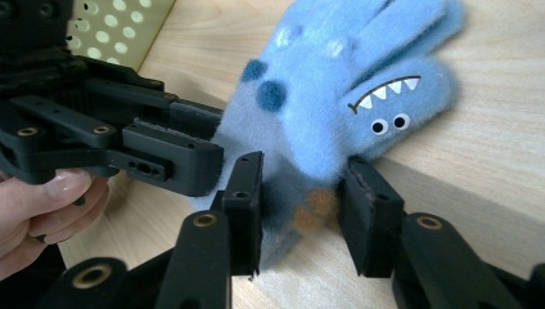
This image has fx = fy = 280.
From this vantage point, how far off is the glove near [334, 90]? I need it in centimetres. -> The glove near [334, 90] sits about 10.6 centimetres away.
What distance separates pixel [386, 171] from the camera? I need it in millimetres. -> 104 millimetres, roughly.
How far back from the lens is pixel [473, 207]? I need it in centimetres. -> 8.5 centimetres.
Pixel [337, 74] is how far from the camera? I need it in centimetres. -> Its depth is about 10.6 centimetres.
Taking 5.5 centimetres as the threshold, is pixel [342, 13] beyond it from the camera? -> yes
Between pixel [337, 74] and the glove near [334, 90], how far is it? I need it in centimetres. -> Around 0.7 centimetres, point to point.
